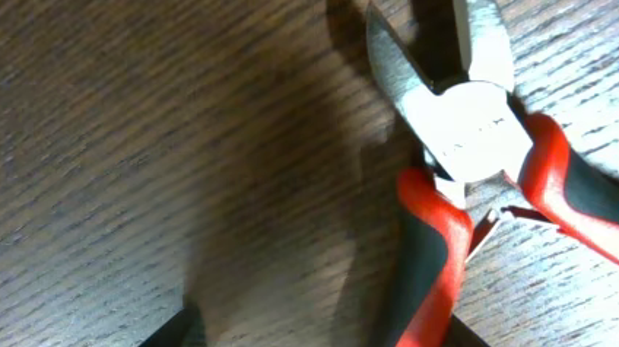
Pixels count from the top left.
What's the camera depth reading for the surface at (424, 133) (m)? 0.066 meters
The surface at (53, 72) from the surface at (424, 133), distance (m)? 0.057 meters
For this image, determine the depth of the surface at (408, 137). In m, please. 0.077 meters
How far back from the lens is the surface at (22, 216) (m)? 0.086 meters
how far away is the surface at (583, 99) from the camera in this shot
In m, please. 0.074 meters
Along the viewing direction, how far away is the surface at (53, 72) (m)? 0.073 meters
